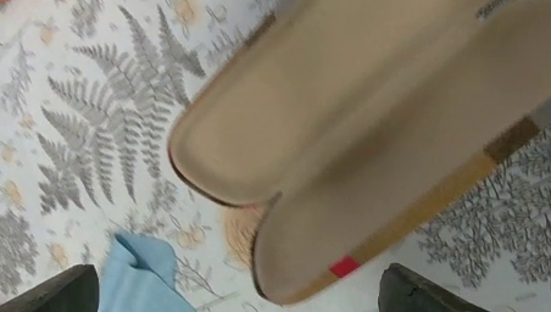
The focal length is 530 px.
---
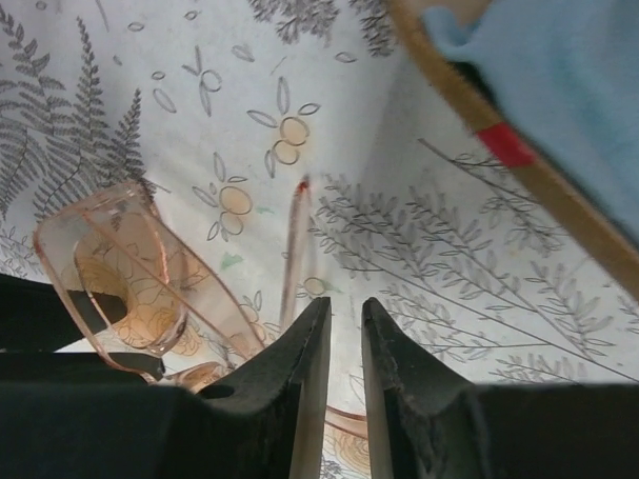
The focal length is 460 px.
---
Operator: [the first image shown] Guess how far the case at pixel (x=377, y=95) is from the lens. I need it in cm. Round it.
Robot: 23 centimetres
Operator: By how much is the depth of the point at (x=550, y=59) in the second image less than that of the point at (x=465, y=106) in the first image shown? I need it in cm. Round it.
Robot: 11 centimetres
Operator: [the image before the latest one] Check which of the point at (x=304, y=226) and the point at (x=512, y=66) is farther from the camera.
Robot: the point at (x=304, y=226)
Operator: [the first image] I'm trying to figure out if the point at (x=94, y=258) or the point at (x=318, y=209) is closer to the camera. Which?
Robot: the point at (x=318, y=209)
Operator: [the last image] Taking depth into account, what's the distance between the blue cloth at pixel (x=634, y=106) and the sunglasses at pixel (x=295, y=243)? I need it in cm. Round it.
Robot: 11 centimetres
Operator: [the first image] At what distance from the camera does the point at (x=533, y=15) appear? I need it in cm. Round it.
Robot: 20 centimetres
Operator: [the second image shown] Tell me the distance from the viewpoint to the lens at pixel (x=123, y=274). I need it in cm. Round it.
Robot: 21 centimetres
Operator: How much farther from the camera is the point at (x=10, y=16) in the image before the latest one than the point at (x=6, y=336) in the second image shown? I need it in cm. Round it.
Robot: 16 centimetres
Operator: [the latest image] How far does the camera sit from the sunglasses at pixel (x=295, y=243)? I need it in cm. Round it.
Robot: 17 centimetres
